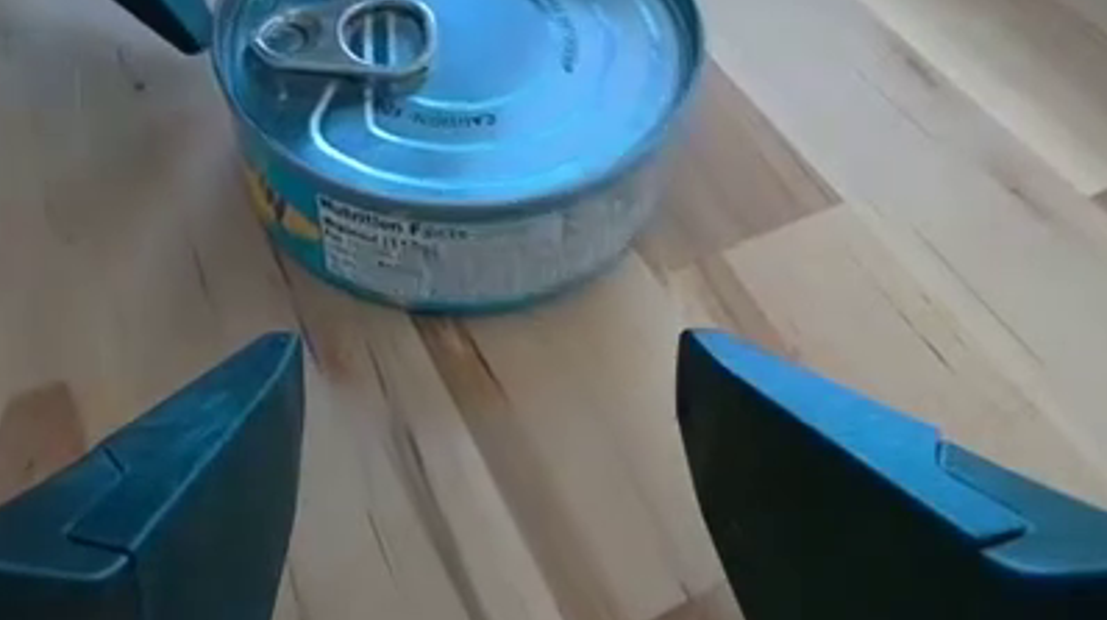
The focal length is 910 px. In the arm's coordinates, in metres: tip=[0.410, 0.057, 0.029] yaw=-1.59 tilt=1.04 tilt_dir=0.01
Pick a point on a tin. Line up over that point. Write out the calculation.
Tin: pixel (460, 90)
Where the gripper would land: (497, 496)
Error right in the image ≈ -0.005 m
Error up in the image ≈ 0.060 m
Image right, in the arm's axes = (cos(yaw), sin(yaw)) = (cos(-1.59), sin(-1.59)) = (-0.019, -1.000)
Image up, in the arm's axes = (-sin(yaw), cos(yaw)) = (1.000, -0.019)
Move = error right · image right + error up · image up = -0.005 · (-0.019, -1.000) + 0.060 · (1.000, -0.019) = (0.060, 0.004) m
Target = tip + move = (0.410, 0.057) + (0.060, 0.004) = (0.470, 0.061) m
Length of the move = √(0.060² + 0.004²) = 0.060 m
Lined up before moving (within 0.02 m)? 0.060 ≥ 0.02, so no
